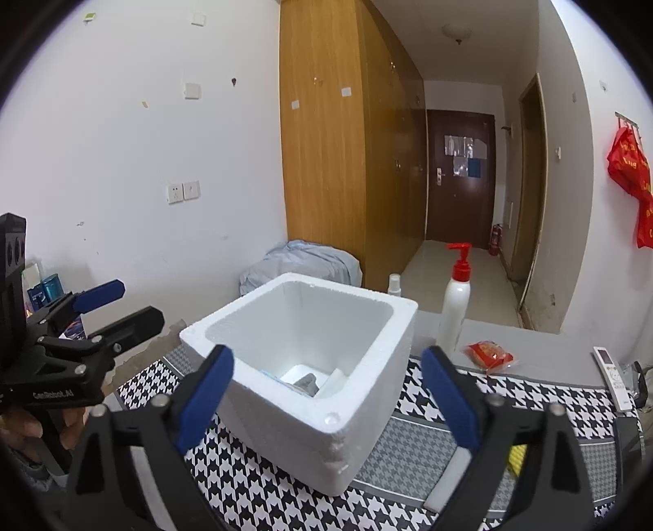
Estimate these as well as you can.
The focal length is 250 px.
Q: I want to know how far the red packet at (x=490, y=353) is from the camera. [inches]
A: Approximately 13.3 inches
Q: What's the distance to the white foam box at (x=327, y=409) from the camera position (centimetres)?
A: Approximately 13.7 centimetres
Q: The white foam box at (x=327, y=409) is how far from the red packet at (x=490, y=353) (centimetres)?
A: Approximately 34.0 centimetres
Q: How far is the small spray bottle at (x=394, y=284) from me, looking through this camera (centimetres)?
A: Approximately 39.1 centimetres
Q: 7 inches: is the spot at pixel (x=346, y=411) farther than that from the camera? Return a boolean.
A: False
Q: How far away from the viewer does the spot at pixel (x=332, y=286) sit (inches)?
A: Approximately 11.5 inches
